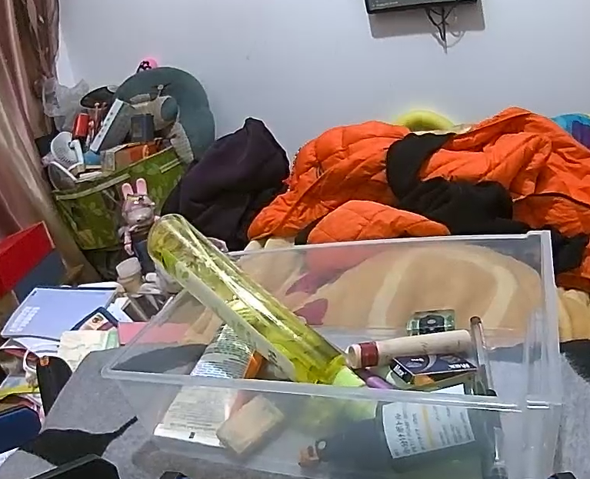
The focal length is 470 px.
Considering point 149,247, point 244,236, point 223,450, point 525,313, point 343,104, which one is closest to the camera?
point 223,450

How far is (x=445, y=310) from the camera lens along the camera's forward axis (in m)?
0.324

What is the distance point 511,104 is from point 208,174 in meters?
1.164

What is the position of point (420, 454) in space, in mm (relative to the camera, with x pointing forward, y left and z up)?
(192, -56, -95)

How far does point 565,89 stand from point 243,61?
1.256 m

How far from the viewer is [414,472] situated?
20.1 centimetres

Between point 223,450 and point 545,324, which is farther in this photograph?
point 223,450

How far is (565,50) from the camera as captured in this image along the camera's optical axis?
4.740ft

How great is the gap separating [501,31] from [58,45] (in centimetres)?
203.7

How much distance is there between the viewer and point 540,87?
5.054ft

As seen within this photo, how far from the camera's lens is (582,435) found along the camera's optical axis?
0.665 feet

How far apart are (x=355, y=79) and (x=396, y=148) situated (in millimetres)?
1103

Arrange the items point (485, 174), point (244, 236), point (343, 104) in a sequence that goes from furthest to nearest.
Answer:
point (343, 104) → point (244, 236) → point (485, 174)

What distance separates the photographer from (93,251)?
79.80 inches

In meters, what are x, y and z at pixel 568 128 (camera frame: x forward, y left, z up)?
(0.873, -0.557, 0.266)

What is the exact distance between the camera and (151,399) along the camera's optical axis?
0.260 meters

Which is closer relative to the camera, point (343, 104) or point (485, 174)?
point (485, 174)

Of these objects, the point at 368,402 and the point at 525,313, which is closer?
the point at 368,402

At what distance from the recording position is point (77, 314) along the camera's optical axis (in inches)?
36.54

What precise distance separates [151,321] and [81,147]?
1941 millimetres

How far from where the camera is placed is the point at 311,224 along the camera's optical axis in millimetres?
844

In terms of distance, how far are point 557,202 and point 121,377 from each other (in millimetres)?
664

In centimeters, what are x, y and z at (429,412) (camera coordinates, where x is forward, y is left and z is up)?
(17.8, -5.4, -6.9)
